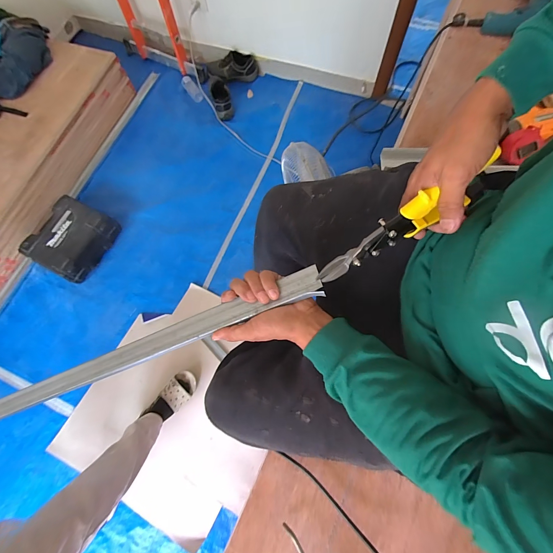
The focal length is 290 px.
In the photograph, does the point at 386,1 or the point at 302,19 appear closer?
the point at 302,19

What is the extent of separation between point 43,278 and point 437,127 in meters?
1.57

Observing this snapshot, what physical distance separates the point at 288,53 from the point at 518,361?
176.1cm

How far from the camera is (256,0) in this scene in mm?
1299

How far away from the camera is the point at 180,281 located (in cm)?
130.8

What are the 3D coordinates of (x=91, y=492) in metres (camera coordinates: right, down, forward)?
(-0.465, 0.543, 0.729)

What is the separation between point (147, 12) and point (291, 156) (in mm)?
1267

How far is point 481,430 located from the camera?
29.9 centimetres

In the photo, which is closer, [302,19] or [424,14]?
[302,19]

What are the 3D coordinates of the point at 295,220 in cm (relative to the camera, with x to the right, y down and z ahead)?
(3.5, -10.5, 54.6)

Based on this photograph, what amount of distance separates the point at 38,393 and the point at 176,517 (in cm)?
78.6

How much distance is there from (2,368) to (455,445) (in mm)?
1538

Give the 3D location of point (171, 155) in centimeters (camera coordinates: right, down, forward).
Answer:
(-53.7, -61.5, 148.0)

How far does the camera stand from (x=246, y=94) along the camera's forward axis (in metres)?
1.58

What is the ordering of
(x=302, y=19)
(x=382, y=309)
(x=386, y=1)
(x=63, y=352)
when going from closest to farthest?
(x=382, y=309) → (x=63, y=352) → (x=302, y=19) → (x=386, y=1)

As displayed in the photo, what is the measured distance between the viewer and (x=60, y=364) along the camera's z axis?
1.16m

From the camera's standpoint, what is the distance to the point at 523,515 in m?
0.23

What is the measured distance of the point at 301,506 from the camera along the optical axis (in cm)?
44.6

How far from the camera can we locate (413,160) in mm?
628

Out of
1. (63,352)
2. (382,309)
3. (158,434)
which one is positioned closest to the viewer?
(382,309)

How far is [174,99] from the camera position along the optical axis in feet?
5.24

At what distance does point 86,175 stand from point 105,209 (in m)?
0.28

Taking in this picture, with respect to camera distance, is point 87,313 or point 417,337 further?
point 87,313
